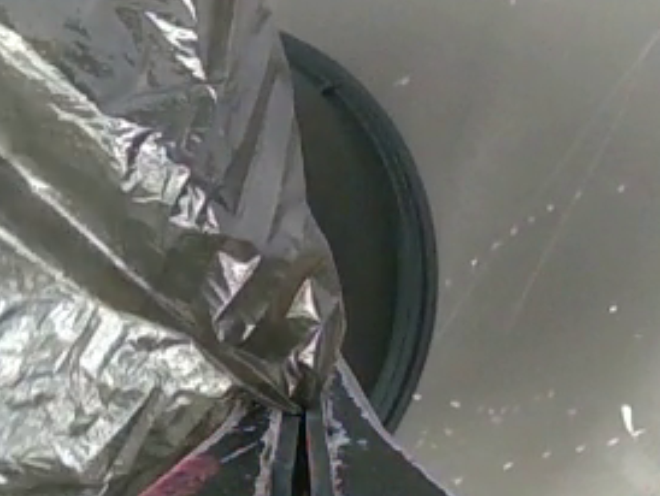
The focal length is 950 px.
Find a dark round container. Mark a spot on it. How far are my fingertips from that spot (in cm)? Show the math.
Where the fingertips would meet: at (306, 369), depth ≈ 14.9 cm
Dark round container: at (369, 208), depth ≈ 38.9 cm
Ahead = object depth - fingertip depth = 38.9 - 14.9 = 24.0 cm
Right of the fingertips ≈ 2.0 cm
Down from the fingertips ≈ -3.4 cm
Total distance = √(ahead² + right² + down²) = √(24.0² + 2.0² + (-3.4)²) = 24.3 cm
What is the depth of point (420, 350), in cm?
38.1
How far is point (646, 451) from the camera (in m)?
0.352
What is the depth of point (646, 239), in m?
0.358
